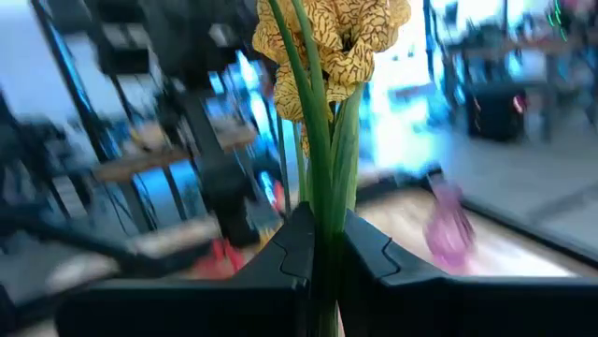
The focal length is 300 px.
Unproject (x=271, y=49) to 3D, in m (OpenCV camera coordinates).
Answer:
(-0.009, -0.038, 0.100)

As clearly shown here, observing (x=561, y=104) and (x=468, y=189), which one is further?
(x=561, y=104)

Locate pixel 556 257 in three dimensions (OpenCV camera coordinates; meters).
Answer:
(0.329, 0.118, 0.381)

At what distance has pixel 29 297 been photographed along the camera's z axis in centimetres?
49.4

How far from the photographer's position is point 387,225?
0.530 m

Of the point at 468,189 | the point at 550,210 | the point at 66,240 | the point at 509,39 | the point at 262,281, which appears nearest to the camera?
the point at 262,281

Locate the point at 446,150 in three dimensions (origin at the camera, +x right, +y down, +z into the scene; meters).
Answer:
(1.488, -0.149, 3.016)

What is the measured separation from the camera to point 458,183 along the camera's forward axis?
7.690 feet

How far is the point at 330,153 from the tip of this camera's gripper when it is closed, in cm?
2.8

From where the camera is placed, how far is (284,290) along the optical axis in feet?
0.113

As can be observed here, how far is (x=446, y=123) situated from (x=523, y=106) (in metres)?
1.012

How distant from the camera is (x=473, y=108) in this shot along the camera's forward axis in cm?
298.1

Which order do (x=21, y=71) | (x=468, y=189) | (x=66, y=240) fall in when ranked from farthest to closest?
(x=21, y=71) > (x=468, y=189) > (x=66, y=240)

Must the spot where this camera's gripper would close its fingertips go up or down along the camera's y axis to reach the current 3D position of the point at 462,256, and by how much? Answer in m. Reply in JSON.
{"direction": "down", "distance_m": 0.099}

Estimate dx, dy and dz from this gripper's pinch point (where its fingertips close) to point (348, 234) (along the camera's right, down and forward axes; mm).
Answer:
(3, 0, -29)

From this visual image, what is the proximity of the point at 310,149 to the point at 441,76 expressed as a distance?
4.040 m

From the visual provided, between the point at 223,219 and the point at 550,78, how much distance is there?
3.190 metres

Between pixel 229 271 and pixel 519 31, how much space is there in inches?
148.17

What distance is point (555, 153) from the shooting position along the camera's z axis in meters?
2.467

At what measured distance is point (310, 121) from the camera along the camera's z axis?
0.091 metres

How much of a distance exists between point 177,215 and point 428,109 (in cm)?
314.6

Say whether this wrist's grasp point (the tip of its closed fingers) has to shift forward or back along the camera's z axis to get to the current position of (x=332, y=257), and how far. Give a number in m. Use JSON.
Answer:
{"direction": "back", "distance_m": 0.024}

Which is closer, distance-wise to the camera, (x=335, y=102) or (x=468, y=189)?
(x=335, y=102)

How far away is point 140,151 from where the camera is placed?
60.45 inches

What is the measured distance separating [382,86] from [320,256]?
175.57 inches

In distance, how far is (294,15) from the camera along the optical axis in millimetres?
92

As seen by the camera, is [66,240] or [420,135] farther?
[420,135]
